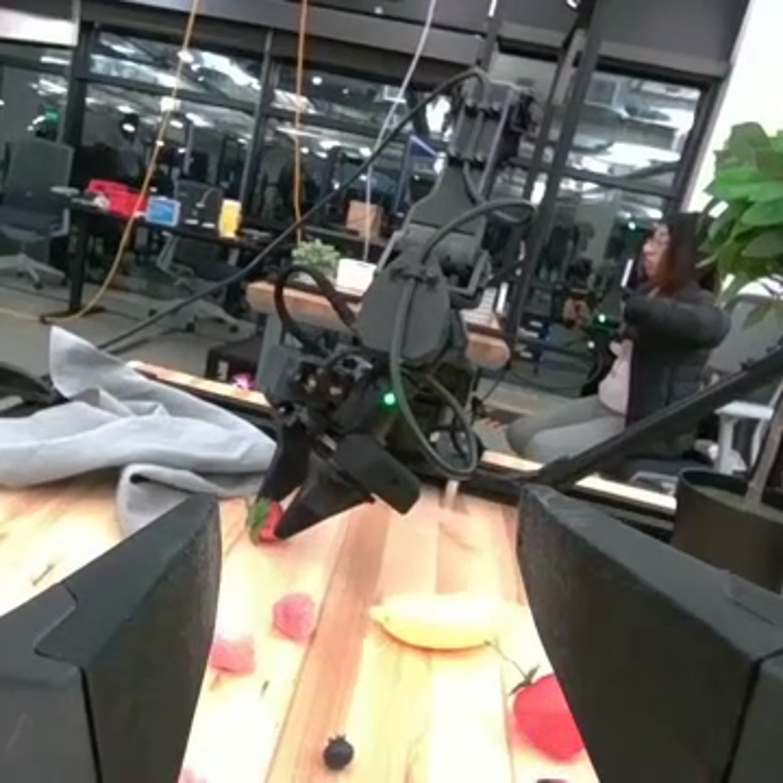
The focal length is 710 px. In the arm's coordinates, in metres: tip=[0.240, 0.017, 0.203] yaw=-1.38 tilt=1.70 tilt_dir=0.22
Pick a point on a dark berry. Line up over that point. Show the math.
Dark berry: pixel (340, 751)
Spot straight below the gripper: below the picture
Offset right in the picture ≈ 0.056 m
Offset up in the picture ≈ 0.201 m
Picture right, in the arm's axes = (cos(yaw), sin(yaw)) = (cos(-1.38), sin(-1.38)) = (0.190, -0.982)
Picture up, in the arm's axes = (-sin(yaw), cos(yaw)) = (0.982, 0.190)
Move = offset right · picture right + offset up · picture up = 0.056 · (0.190, -0.982) + 0.201 · (0.982, 0.190) = (0.208, -0.017) m
Goal = tip + move = (0.240, 0.017) + (0.208, -0.017) = (0.448, 0.000) m
Distance to move = √(0.208² + (-0.017)²) = 0.209 m
Lined up before moving (within 0.02 m)? 0.209 ≥ 0.02, so no
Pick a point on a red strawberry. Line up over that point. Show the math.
Red strawberry: pixel (542, 718)
Spot straight below the gripper: below the picture
Offset right in the picture ≈ 0.171 m
Offset up in the picture ≈ 0.244 m
Picture right, in the arm's axes = (cos(yaw), sin(yaw)) = (cos(-1.38), sin(-1.38)) = (0.190, -0.982)
Picture up, in the arm's axes = (-sin(yaw), cos(yaw)) = (0.982, 0.190)
Move = offset right · picture right + offset up · picture up = 0.171 · (0.190, -0.982) + 0.244 · (0.982, 0.190) = (0.272, -0.122) m
Goal = tip + move = (0.240, 0.017) + (0.272, -0.122) = (0.512, -0.105) m
Distance to move = √(0.272² + (-0.122)²) = 0.298 m
Lined up before moving (within 0.02 m)? 0.298 ≥ 0.02, so no
